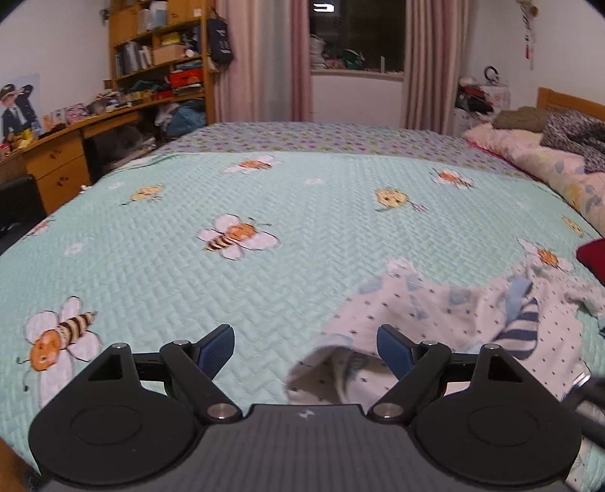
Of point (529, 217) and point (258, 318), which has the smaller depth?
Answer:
Point (258, 318), by the look of it.
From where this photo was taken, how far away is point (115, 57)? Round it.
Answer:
157 cm.
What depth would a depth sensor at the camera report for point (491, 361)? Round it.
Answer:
It's roughly 8 cm from the lens.
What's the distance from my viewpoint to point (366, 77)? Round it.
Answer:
206 cm or so.
